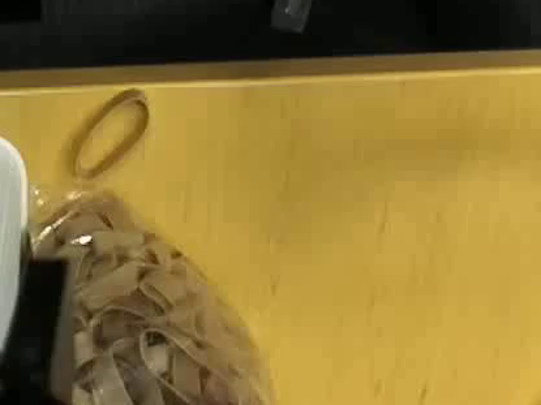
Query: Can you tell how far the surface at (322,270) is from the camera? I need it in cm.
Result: 56.5 cm
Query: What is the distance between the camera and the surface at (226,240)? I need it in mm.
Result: 542 mm
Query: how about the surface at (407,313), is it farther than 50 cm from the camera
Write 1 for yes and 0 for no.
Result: 1
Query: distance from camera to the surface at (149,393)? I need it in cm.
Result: 41.0 cm
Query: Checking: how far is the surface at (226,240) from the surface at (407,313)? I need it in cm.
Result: 12.7 cm
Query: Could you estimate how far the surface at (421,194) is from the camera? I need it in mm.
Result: 554 mm
